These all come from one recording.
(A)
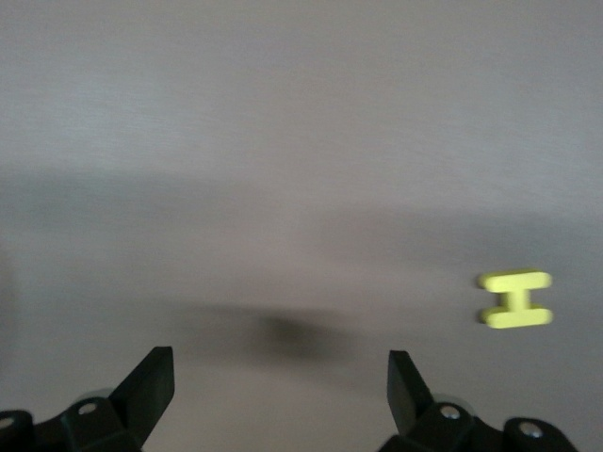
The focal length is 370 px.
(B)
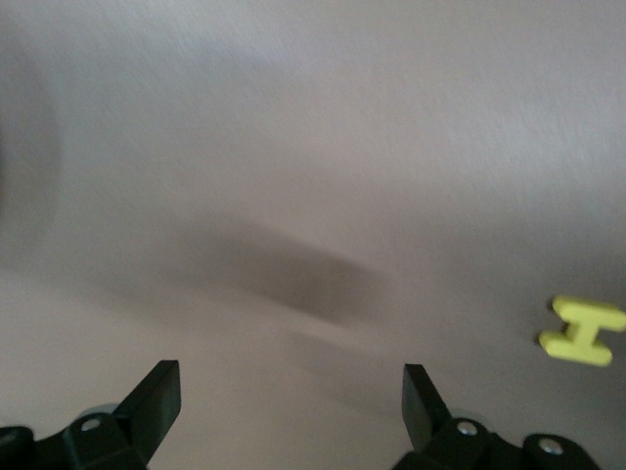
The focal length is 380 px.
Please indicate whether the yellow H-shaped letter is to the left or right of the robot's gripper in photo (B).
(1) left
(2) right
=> (2)
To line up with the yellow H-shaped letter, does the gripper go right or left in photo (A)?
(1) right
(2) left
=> (1)
